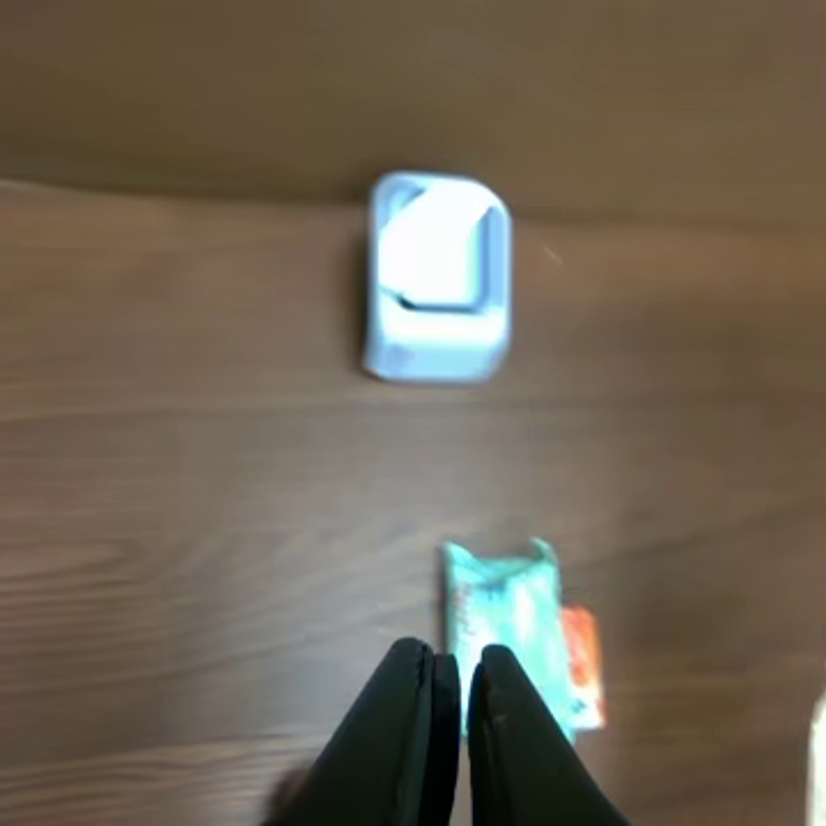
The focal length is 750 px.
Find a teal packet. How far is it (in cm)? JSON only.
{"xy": [501, 586], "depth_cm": 48.5}
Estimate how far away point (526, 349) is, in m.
0.587
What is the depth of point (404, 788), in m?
0.064
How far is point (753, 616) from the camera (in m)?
0.565
